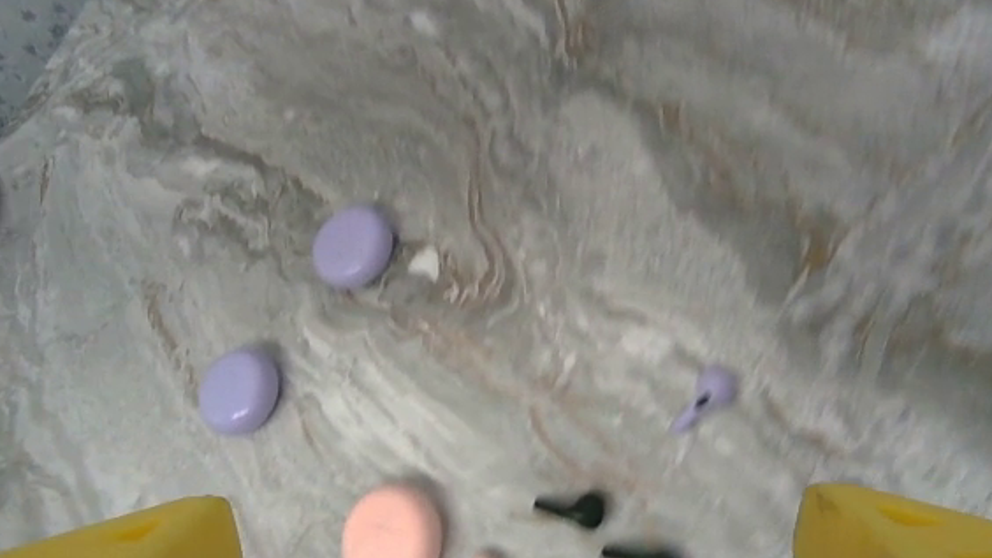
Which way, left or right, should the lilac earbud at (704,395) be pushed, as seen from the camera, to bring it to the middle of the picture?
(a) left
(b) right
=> a
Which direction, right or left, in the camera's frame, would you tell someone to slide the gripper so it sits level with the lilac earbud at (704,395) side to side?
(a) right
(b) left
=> a
